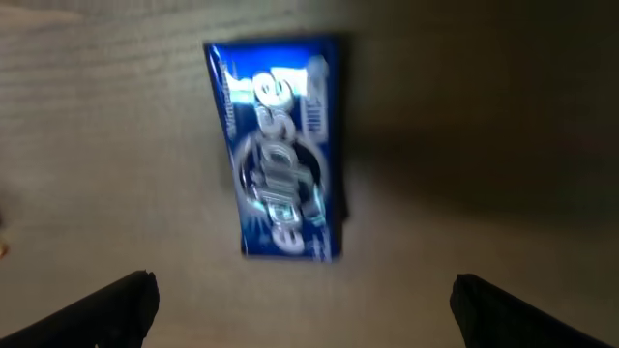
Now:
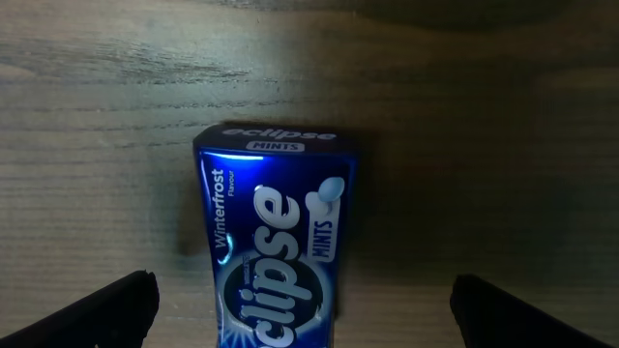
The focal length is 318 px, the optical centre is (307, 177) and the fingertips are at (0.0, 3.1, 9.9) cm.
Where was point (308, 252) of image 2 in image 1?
[304, 130]
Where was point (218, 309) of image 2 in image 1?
[236, 193]
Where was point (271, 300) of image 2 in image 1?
[278, 180]
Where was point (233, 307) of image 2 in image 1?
[248, 191]
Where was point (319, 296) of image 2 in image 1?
[318, 174]
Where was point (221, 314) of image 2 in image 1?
[239, 199]
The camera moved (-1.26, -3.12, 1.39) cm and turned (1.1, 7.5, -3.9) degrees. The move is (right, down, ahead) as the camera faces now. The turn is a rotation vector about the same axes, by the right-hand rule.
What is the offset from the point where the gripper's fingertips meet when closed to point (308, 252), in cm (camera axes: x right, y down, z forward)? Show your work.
In image 1: (304, 130)
Lens distortion: small
Without the rotation = (304, 130) rotated by (-1.1, -7.5, 3.9) degrees = (265, 134)
Parallax in y = 134 - 252 = -118 px
Pixels from centre = 134 - 177 = -43 px
Depth = (focal length * move down - pixels from centre * move ahead) / parallax = (318 * (-3.12) - (-43) * 1.39) / (-118) = (-992.16 - (-59.77)) / (-118) = -932.39 / (-118) = 7.9 cm
Right of the camera = (x - centre x) * depth / focal length = (308 - 307) * 7.9 / 318 = 0.0 cm
Down from the camera = (y - centre y) * depth / focal length = (252 - 177) * 7.9 / 318 = 1.9 cm
Offset = (right, down, depth) - fingertips = (0.0, 1.9, 7.9) - (0.0, 3.1, 9.9) = (0.0, -1.2, -2.0) cm
Between the fingers? no
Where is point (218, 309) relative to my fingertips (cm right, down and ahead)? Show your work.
In image 1: (236, 193)
Lens distortion: small
Without the rotation = (236, 193) rotated by (-1.1, -7.5, 3.9) degrees = (189, 193)
Parallax in y = 193 - 309 = -116 px
Pixels from centre = 193 - 177 = 16 px
Depth = (focal length * move down - pixels from centre * move ahead) / parallax = (318 * (-3.12) - 16 * 1.39) / (-116) = (-992.16 - 22.24) / (-116) = -1014.4 / (-116) = 8.7 cm
Right of the camera = (x - centre x) * depth / focal length = (218 - 307) * 8.7 / 318 = -2.4 cm
Down from the camera = (y - centre y) * depth / focal length = (309 - 177) * 8.7 / 318 = 3.6 cm
Offset = (right, down, depth) - fingertips = (-2.4, 3.6, 8.7) - (0.0, 3.1, 9.9) = (-2.4, 0.5, -1.2) cm
Between the fingers? maybe
